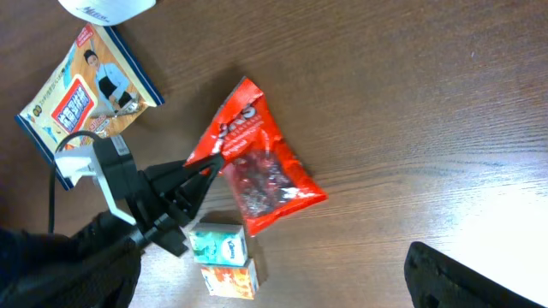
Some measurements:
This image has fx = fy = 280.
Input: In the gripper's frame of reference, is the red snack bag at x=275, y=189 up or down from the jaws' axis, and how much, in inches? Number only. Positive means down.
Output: 4.0
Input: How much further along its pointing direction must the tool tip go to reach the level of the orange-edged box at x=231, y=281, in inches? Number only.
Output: 8.0
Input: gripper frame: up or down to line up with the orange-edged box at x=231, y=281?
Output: down
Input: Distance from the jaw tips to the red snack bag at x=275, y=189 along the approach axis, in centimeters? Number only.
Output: 20.7
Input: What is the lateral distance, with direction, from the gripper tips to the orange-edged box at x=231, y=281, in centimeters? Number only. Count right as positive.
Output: -5.7
